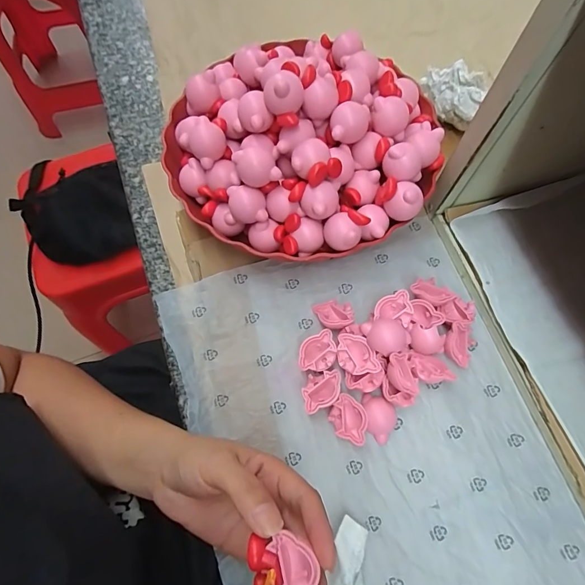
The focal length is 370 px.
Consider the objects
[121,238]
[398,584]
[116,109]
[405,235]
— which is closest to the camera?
[398,584]

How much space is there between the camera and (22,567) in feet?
0.627

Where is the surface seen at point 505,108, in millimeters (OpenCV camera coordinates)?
(130, -112, 231)

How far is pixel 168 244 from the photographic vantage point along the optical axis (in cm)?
35.2

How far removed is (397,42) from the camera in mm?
464

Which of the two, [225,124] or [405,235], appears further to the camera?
[405,235]

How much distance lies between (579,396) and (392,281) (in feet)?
0.530

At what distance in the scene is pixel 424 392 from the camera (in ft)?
0.972

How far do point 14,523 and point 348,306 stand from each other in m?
0.251

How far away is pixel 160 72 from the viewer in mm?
431

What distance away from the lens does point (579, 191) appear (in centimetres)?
33.6

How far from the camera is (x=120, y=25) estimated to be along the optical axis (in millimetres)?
467

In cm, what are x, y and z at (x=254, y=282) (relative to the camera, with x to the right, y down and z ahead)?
(-3.3, -0.8, 32.8)

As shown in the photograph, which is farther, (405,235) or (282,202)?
(405,235)

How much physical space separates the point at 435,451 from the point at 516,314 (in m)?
0.128

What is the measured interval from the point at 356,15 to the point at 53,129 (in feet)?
4.499

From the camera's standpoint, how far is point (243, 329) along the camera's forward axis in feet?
1.018

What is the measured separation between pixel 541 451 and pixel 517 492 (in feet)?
0.119

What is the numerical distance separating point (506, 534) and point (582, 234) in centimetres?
25.2

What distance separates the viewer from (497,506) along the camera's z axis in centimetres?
26.7

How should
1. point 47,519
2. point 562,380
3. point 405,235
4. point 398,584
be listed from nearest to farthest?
point 47,519 → point 398,584 → point 562,380 → point 405,235

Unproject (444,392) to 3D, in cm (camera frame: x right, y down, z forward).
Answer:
(12.1, 8.0, 29.7)
